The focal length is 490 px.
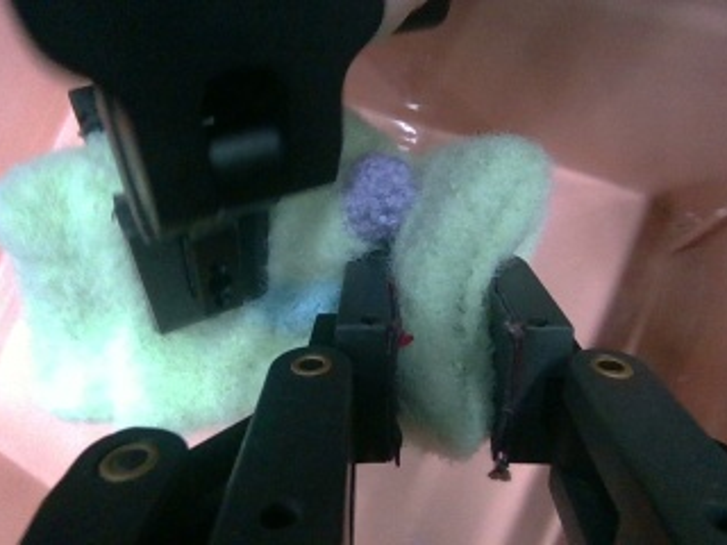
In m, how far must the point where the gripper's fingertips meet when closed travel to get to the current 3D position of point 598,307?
0.061

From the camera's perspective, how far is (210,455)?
65mm

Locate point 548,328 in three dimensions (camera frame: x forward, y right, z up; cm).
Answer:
(7.3, 2.8, -0.8)

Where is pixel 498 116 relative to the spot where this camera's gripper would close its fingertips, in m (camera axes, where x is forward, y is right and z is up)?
(0.029, 0.025, 0.053)

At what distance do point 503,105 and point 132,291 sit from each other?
0.105 m

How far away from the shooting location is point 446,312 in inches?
3.42

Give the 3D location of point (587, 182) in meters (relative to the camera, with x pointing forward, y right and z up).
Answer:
(0.147, 0.069, 0.027)

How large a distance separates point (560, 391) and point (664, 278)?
84 millimetres

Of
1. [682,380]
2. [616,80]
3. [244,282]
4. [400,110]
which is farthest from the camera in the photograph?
[400,110]

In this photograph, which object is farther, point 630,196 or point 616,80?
point 630,196

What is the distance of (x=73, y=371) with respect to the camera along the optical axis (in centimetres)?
9.1

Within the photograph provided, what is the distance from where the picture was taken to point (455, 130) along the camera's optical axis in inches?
6.37

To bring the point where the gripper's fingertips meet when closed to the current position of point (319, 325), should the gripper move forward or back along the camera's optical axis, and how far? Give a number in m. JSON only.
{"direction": "back", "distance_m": 0.026}

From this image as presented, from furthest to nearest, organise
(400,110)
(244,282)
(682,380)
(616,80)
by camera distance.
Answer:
1. (400,110)
2. (682,380)
3. (616,80)
4. (244,282)

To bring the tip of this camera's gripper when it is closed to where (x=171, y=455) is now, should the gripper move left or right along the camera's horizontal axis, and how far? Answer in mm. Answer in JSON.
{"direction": "left", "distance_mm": 38}

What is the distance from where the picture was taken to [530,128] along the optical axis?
13.9 centimetres

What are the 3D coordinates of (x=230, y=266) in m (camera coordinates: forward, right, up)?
(0.078, -0.021, 0.001)

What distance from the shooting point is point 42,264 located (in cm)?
8.9

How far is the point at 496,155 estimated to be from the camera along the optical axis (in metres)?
0.091

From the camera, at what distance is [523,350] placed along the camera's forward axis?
2.92 inches

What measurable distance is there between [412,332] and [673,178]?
0.091 m

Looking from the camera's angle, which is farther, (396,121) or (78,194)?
(396,121)

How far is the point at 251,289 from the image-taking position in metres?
0.085

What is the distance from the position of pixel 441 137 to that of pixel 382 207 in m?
0.078

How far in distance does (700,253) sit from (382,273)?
0.320 ft

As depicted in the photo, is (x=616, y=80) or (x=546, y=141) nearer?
(x=616, y=80)
